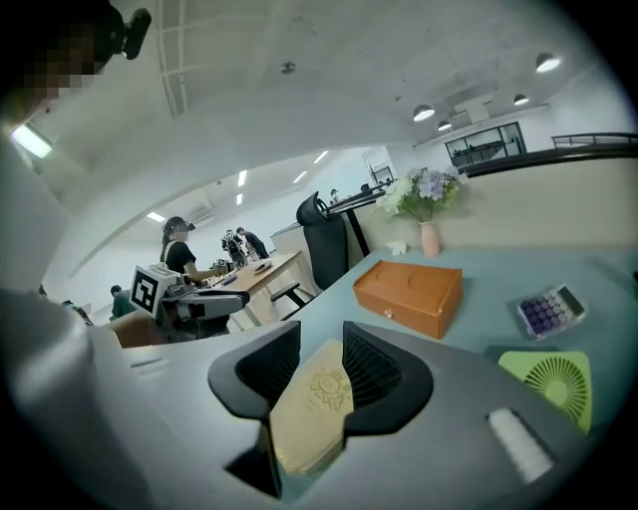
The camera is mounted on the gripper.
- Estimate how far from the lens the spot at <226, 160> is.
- Looks like 1.792 m.
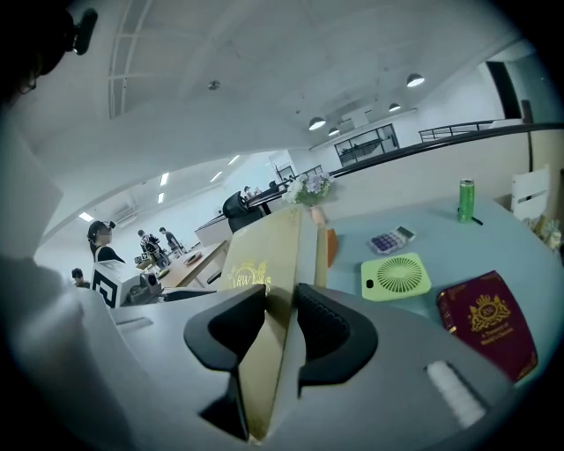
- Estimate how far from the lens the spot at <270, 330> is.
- Looks like 0.094 m.
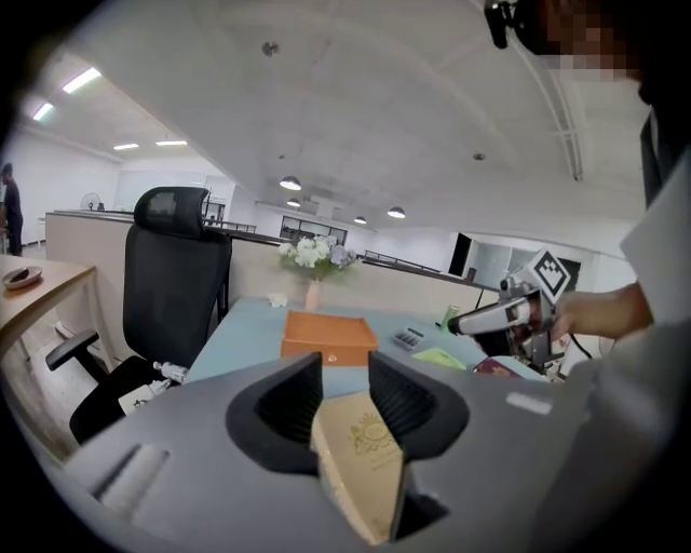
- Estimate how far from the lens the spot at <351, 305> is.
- Looks like 0.787 m.
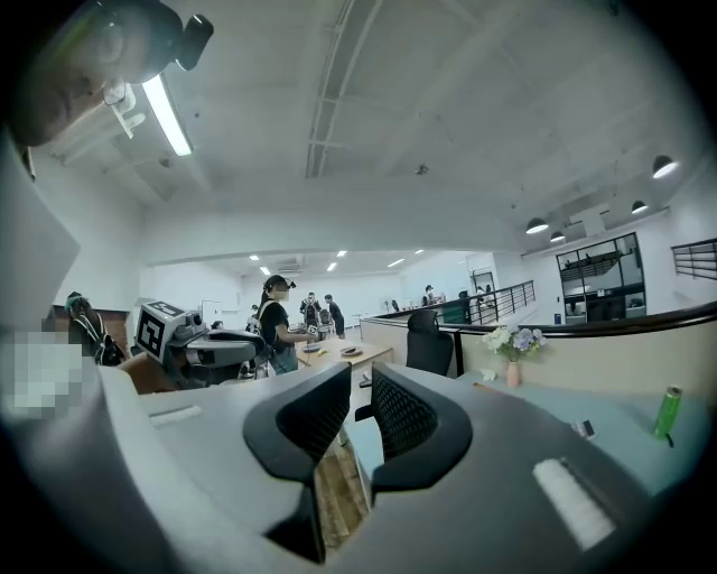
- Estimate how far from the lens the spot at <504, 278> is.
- Looks like 4.315 m.
